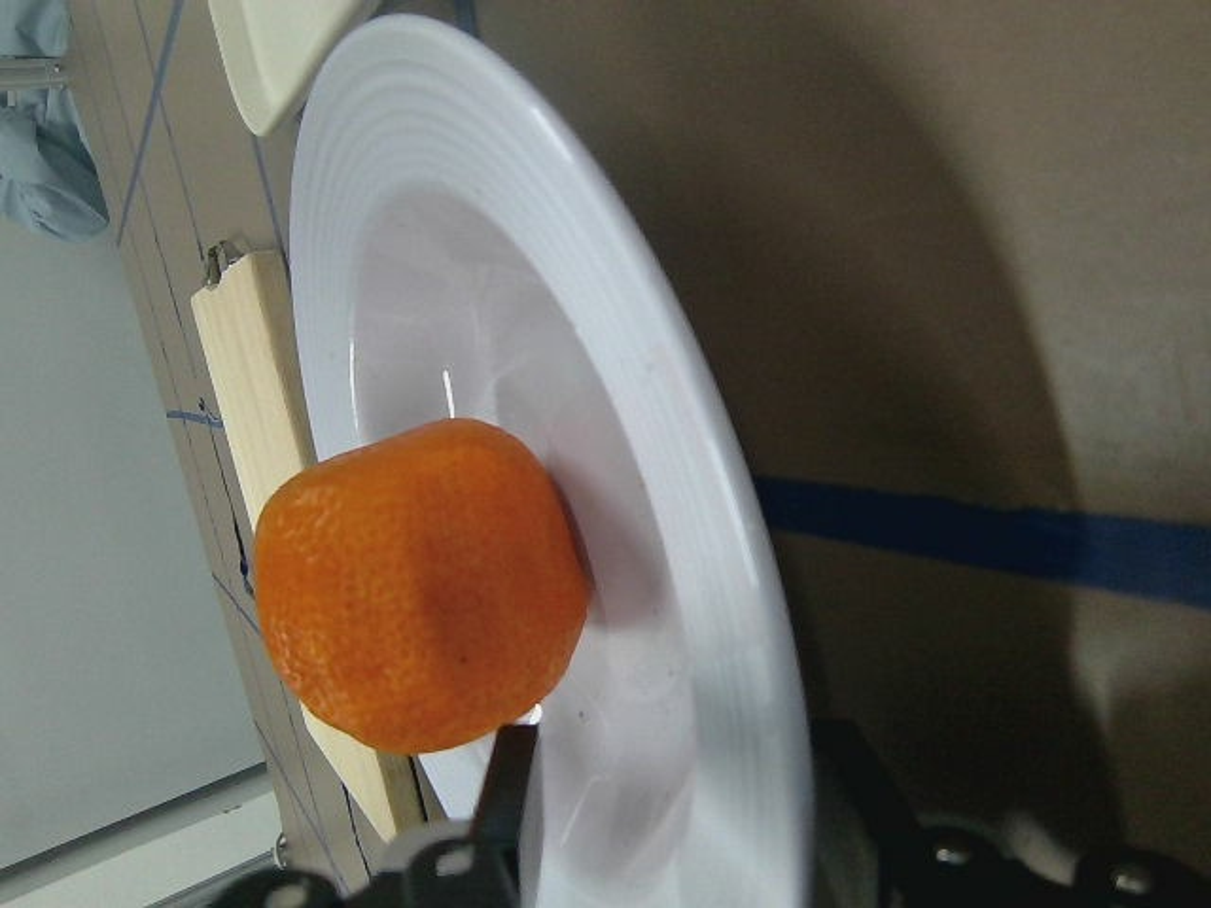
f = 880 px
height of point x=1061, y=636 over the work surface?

roughly 0.0 centimetres

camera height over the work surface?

roughly 9.6 centimetres

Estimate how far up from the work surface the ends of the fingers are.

roughly 2.3 centimetres

